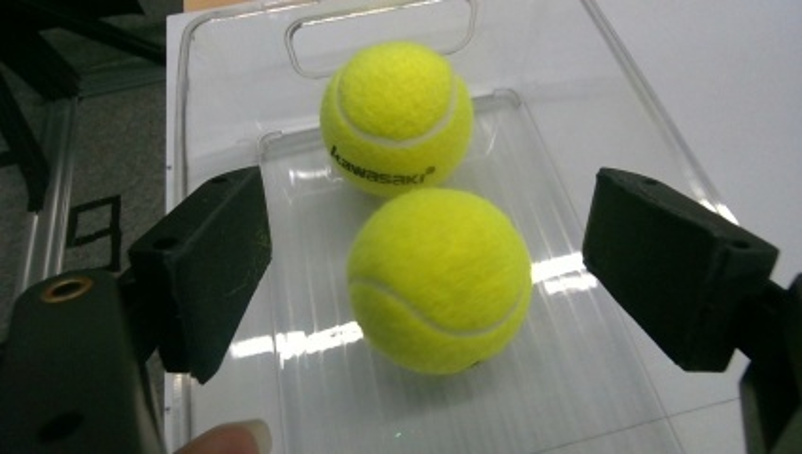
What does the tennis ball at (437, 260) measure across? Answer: 6.1 centimeters
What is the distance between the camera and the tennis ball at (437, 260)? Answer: 12.9 centimeters
